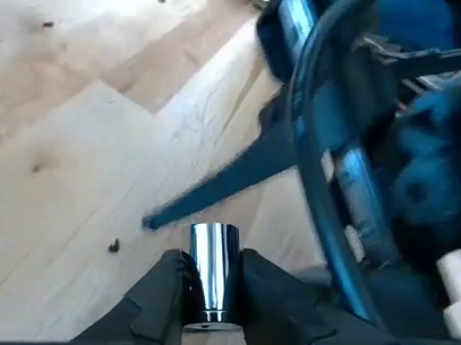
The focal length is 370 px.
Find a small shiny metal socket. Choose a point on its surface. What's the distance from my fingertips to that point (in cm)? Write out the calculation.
Where the fingertips would meet: at (216, 268), depth ~ 11.0 cm
Small shiny metal socket: at (213, 267), depth ~ 9.5 cm
Forward = object depth - fingertip depth = 9.5 - 11.0 = -1.5 cm
Right of the fingertips ~ -0.2 cm
Down from the fingertips ~ -0.3 cm
Distance = sqrt(forward**2 + right**2 + down**2) = sqrt((-1.5)**2 + (-0.2)**2 + (-0.3)**2) = 1.5 cm
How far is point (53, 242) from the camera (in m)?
0.157
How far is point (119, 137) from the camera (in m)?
0.213
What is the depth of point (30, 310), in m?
0.137
